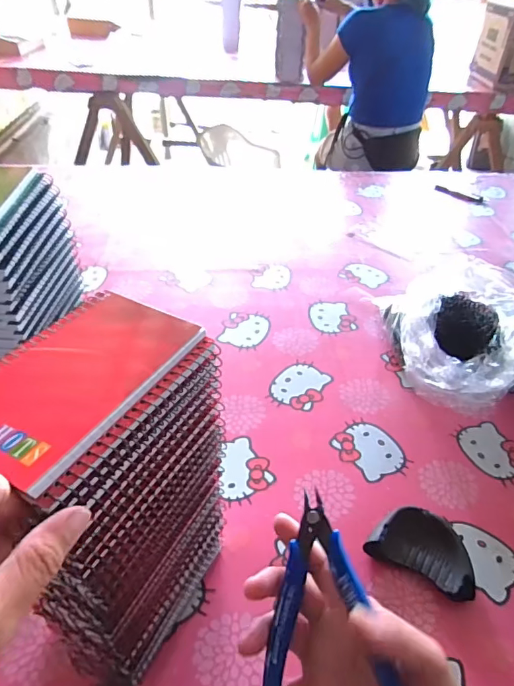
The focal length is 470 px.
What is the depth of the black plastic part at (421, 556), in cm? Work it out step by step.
Endpoints: (367, 539), (475, 596)
True size ≈ 12.5 cm
Size in pixels = √((475 − 367)² + (596 − 539)²) = 122 px
Depth = focal length × true size ÷ size in pixels = 470 × 12.5 ÷ 122 = 48.2 cm
